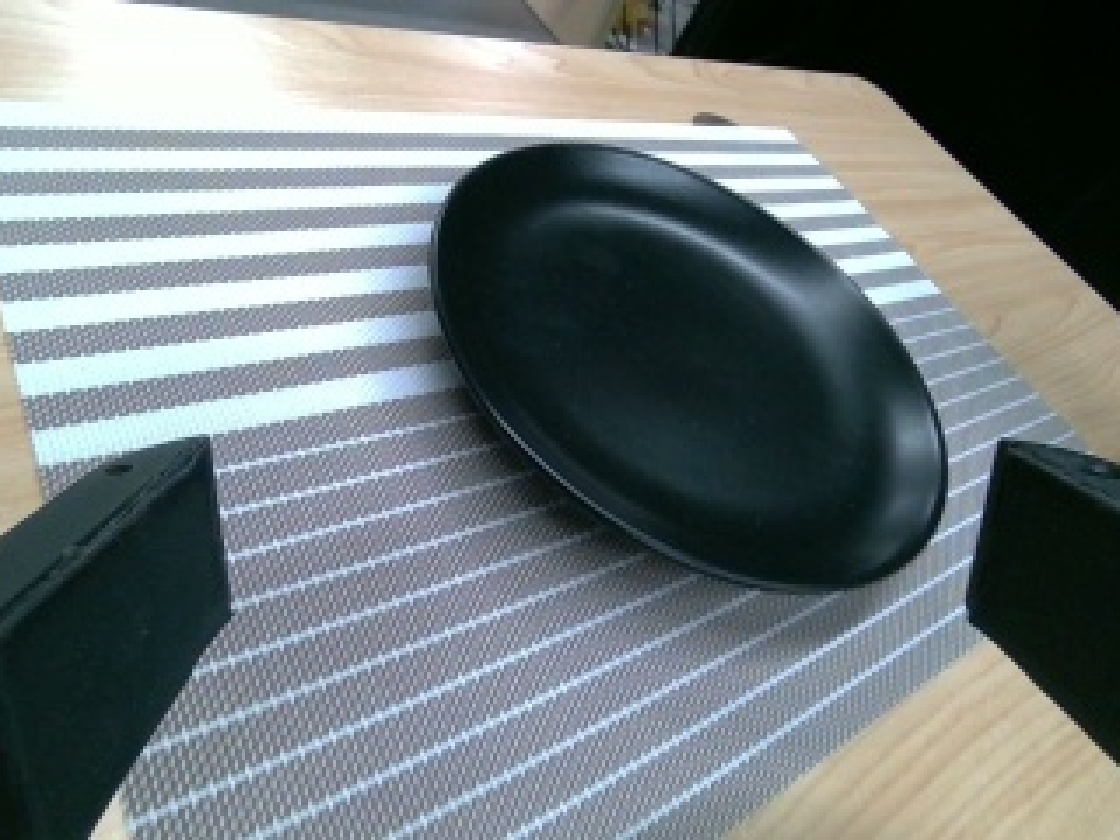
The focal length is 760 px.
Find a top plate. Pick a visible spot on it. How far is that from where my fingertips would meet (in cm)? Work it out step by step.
Where the fingertips would meet: pixel (593, 470), depth ≈ 11.4 cm
Top plate: pixel (684, 362), depth ≈ 29.8 cm
Forward = object depth − fingertip depth = 29.8 − 11.4 = 18.4 cm
Right of the fingertips ≈ 5.1 cm
Down from the fingertips ≈ -3.0 cm
Total distance = √(forward² + right² + down²) = √(18.4² + 5.1² + (-3.0)²) = 19.3 cm
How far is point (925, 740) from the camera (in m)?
0.24
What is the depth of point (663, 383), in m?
0.29
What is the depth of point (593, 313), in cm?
29.4
